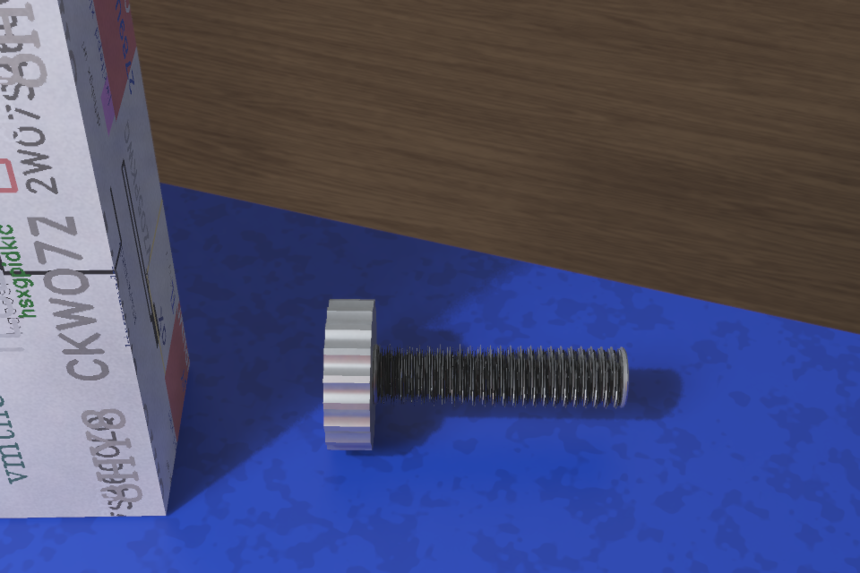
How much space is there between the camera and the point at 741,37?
205.3cm

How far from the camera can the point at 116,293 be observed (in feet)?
0.867

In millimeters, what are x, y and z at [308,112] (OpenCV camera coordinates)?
(-179, -257, 1887)

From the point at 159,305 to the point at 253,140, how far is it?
1552 millimetres

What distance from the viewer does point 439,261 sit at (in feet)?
1.268

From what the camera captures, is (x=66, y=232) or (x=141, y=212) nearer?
(x=66, y=232)

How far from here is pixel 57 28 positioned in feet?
0.729

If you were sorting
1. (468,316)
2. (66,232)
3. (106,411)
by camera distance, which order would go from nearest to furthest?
(66,232) < (106,411) < (468,316)

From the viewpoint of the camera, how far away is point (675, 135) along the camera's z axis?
1852 mm

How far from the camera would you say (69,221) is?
0.251 metres

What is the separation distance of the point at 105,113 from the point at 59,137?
18mm

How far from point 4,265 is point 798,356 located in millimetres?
215

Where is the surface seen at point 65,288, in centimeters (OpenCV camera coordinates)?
(-7.5, 0.0, 26.3)

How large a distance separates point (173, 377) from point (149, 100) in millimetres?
1646

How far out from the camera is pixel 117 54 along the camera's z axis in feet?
0.871

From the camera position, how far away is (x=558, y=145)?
1.831 m

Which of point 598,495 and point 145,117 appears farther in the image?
point 598,495

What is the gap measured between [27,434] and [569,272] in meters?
0.166

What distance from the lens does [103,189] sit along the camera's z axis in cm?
25.1

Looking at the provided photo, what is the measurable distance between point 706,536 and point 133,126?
0.167 metres

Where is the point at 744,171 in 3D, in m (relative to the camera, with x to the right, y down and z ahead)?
(0.441, -0.161, 1.790)

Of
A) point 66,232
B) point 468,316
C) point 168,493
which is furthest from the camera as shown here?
point 468,316
